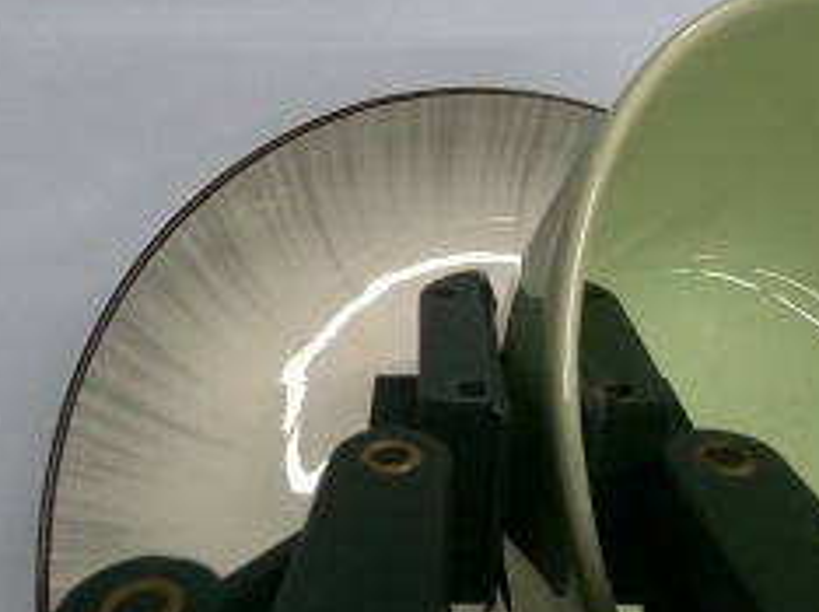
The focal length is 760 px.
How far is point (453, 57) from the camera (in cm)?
21.2
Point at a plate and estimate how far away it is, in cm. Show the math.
Pixel: (260, 312)
Endpoints: (40, 585), (494, 91)
Apparent size = sqrt((494 - 40)^2 + (585 - 91)^2) = 671 px
Real size ≈ 12.7 cm
Distance from the camera = focal length * real size / apparent size = 760 * 12.7 / 671 = 14.4 cm
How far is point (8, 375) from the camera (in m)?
0.147
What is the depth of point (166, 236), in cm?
13.5
